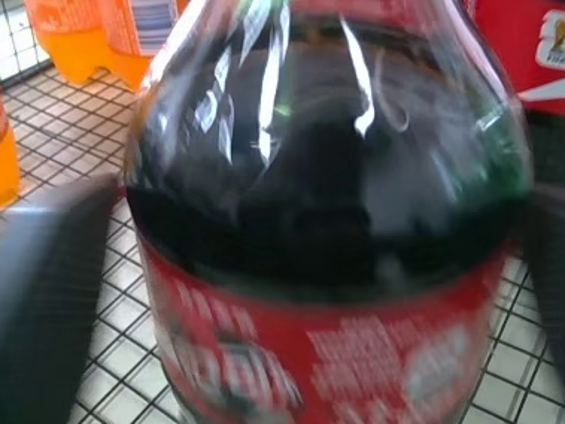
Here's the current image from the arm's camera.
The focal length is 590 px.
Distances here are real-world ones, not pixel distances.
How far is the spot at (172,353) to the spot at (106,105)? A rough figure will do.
10 in
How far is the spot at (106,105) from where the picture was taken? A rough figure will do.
12 in
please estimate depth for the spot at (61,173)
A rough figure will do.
11 in
